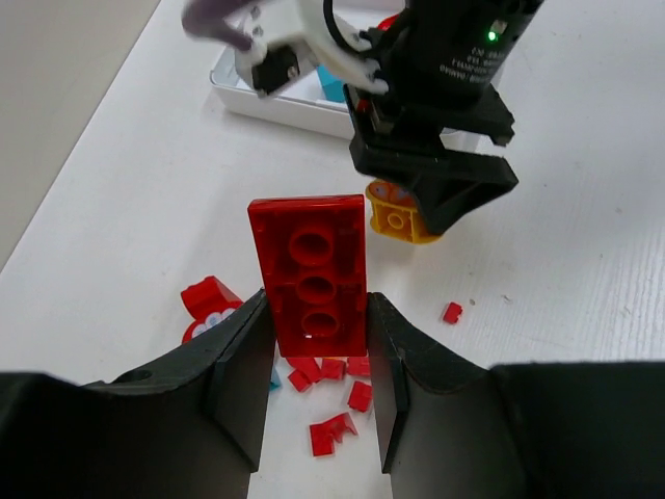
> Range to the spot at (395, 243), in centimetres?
36.5
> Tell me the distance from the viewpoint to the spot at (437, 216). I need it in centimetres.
27.5
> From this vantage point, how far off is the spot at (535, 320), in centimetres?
32.1
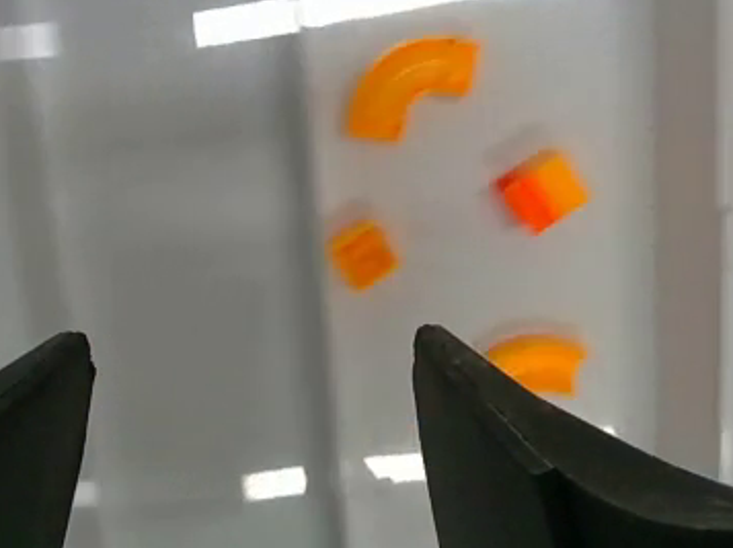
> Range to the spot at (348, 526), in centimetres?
26.6
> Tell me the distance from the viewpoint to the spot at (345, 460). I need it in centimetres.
26.0
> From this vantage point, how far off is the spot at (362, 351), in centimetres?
25.1
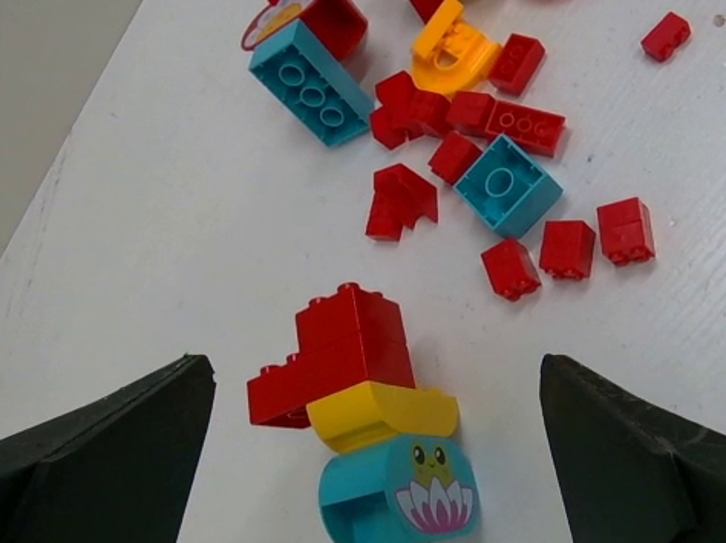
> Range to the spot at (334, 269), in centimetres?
32.7
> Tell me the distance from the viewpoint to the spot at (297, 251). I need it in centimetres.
34.9
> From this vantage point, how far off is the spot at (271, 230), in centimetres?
36.9
